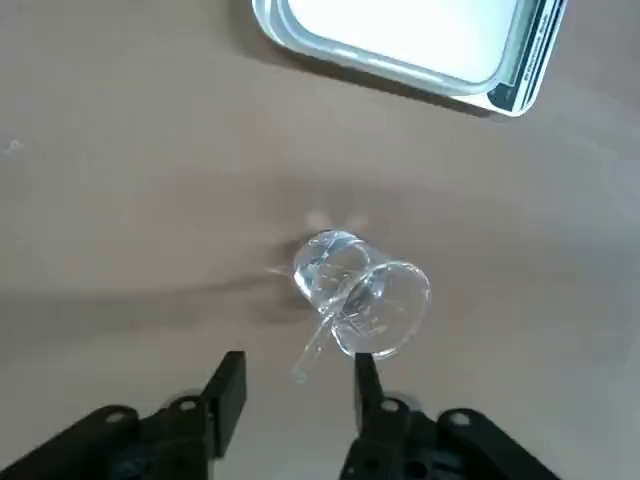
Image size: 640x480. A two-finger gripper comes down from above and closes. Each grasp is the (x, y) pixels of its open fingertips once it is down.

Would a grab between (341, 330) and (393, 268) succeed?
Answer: No

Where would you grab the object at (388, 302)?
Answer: [[326, 350], [391, 241]]

